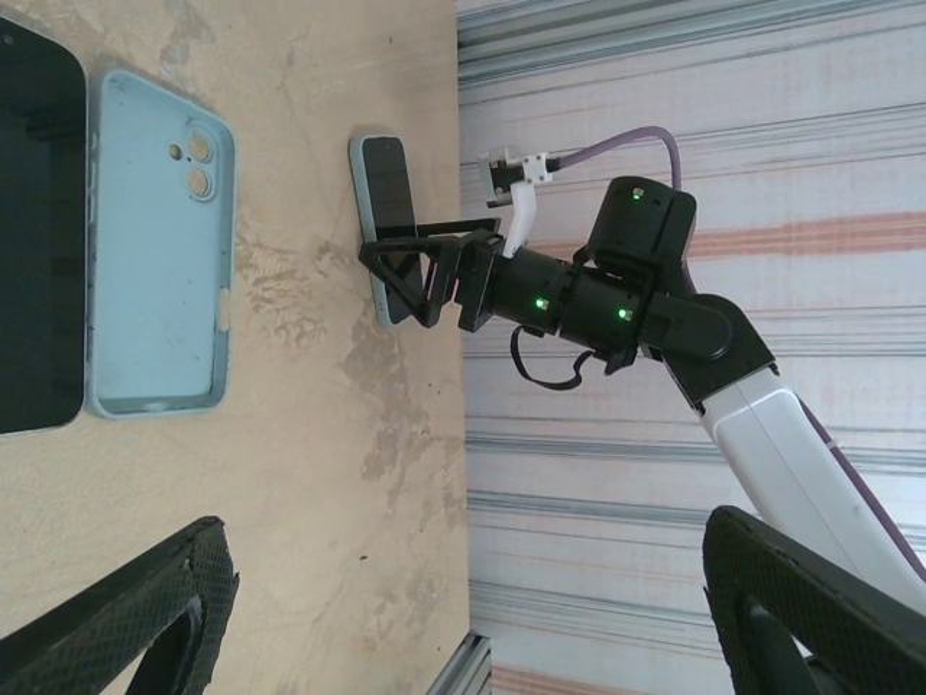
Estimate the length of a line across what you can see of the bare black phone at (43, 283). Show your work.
True span ≈ 14.5 cm
Edges: (43, 38), (43, 427)
Apparent span = 427 - 38 = 389 px
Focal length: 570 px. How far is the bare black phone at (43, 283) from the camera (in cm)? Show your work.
Distance from the camera = focal length · true span / apparent span = 570 · 14.5 / 389 = 21.2 cm
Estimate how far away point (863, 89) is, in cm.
54.5
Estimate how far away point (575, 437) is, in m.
0.663
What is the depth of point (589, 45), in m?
0.628
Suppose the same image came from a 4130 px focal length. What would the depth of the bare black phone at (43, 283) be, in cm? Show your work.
Distance from the camera = focal length · true span / apparent span = 4130 · 14.5 / 389 = 153.9 cm
